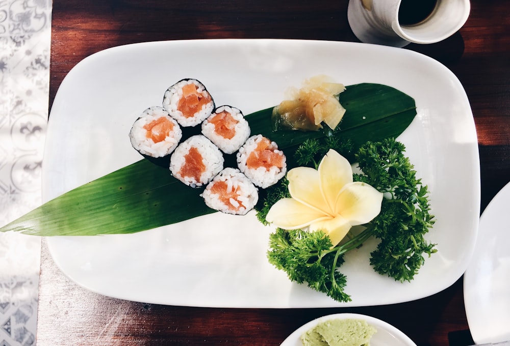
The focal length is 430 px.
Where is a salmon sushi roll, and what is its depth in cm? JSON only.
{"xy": [155, 133], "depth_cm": 25.5}
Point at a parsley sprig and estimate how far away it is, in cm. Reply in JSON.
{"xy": [386, 226], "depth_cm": 23.9}
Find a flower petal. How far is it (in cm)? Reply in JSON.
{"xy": [292, 214], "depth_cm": 24.0}
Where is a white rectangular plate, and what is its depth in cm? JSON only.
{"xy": [229, 238], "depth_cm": 26.7}
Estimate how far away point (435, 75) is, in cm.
25.9
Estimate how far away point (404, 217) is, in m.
0.24
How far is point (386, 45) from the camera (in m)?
0.27
